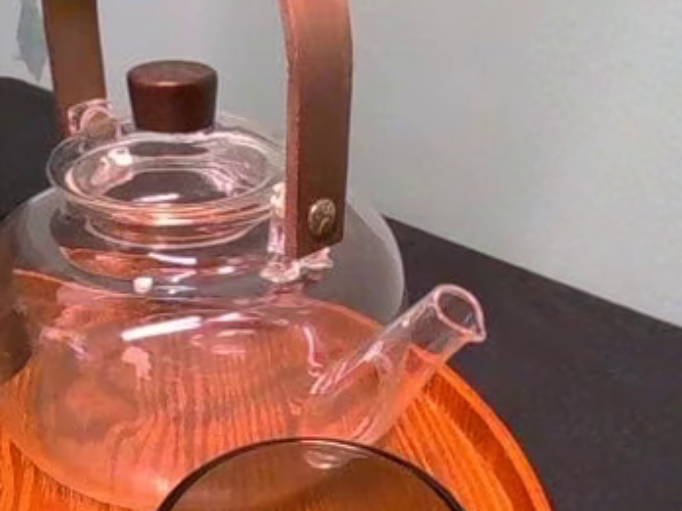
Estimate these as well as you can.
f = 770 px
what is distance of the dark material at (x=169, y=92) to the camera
approx. 0.22 m
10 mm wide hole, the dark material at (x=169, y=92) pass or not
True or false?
false
